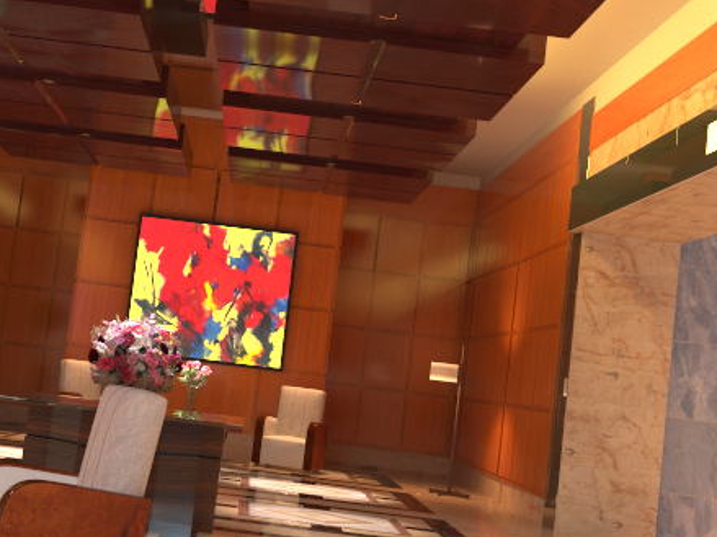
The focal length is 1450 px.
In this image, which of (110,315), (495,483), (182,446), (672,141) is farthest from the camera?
(110,315)

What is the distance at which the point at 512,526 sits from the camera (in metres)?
13.2

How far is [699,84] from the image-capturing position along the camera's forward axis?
33.8 feet

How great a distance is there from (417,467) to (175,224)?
16.6ft

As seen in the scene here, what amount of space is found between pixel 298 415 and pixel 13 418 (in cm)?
475

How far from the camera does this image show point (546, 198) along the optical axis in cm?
1523

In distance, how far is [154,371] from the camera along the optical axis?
31.5 ft

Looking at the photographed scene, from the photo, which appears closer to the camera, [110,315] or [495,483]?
[495,483]

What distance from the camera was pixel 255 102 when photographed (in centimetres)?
1218

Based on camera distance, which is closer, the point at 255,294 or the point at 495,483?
the point at 495,483

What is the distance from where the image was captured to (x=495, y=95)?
416 inches

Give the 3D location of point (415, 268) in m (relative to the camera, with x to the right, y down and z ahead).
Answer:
(0.79, -0.01, 20.33)

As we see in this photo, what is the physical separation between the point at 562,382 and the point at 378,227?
7.12 metres

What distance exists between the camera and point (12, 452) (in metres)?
14.3

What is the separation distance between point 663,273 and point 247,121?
4.08m

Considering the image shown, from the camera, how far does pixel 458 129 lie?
12.3 meters

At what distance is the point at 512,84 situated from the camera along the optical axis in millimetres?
10121

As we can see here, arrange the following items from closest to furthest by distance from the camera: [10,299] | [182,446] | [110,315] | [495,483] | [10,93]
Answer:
[182,446] → [10,93] → [495,483] → [110,315] → [10,299]

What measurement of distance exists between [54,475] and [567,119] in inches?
383

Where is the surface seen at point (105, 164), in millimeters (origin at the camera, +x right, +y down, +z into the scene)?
(-2967, -1224, 16774)

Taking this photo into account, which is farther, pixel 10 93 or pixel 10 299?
pixel 10 299

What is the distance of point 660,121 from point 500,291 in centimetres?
638

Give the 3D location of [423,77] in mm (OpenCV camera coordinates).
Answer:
(458, -1350, 10213)
